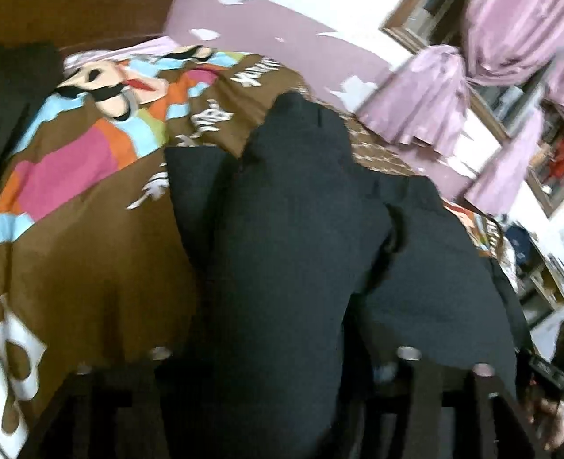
### Would you say the dark garment at 280,243 lies more than 20 cm from where the camera is?
no

### Distance of point 253,29 from the lens in cm?
89.8 cm

### Guess how far point 339,274 is from the lens. Give it in cm.
10.6 cm

### At what distance from the camera does point 274,408 appear in cm?
6.5 cm

### How far is the dark garment at 280,243 to point 151,212 in cm?
20.4 cm

